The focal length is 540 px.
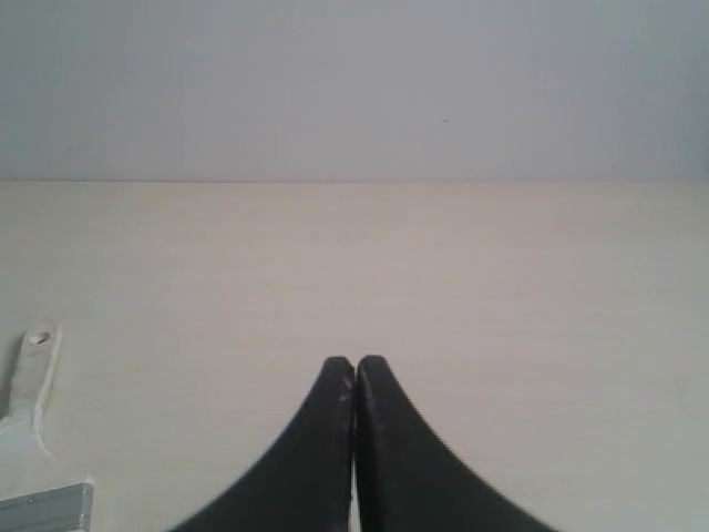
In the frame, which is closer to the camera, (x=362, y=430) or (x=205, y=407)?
(x=362, y=430)

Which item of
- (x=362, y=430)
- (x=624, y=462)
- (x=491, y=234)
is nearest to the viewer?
(x=362, y=430)

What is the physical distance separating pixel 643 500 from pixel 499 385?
108mm

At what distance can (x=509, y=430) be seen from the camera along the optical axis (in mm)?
356

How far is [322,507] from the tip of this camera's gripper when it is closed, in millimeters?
55

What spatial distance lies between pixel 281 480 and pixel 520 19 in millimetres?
579

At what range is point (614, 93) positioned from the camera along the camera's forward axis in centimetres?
60.0

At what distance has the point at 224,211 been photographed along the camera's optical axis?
0.63 meters

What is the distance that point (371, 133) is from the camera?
2.118 feet

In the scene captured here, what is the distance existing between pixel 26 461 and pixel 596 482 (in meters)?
0.34

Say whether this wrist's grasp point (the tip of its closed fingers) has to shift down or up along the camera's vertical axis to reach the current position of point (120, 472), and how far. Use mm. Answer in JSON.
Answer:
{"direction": "down", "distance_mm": 104}

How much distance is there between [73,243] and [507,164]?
49.0cm

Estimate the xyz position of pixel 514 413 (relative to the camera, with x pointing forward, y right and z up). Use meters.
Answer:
(0.368, 0.108, -0.113)

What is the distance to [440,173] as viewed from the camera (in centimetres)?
67.0

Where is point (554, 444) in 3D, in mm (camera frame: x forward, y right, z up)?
(347, 127, -126)

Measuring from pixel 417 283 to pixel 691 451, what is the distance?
23.8 centimetres

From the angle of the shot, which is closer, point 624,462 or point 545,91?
point 624,462

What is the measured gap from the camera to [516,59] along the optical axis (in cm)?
58.2

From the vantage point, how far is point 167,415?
368 millimetres

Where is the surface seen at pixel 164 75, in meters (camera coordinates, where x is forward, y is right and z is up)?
(0.624, -0.214, 0.193)

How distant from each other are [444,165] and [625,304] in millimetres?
271

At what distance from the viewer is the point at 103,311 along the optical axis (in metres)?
0.46

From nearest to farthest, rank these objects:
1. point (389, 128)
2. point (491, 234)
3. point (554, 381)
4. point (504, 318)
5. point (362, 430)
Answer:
point (362, 430) < point (554, 381) < point (504, 318) < point (491, 234) < point (389, 128)

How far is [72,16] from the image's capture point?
23.37 inches

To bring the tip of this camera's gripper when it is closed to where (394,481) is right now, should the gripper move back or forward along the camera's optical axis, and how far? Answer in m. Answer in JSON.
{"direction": "back", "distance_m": 0.048}

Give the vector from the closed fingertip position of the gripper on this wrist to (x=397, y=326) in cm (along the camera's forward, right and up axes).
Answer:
(32.6, 3.7, -3.4)

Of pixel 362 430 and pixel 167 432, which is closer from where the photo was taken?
pixel 362 430
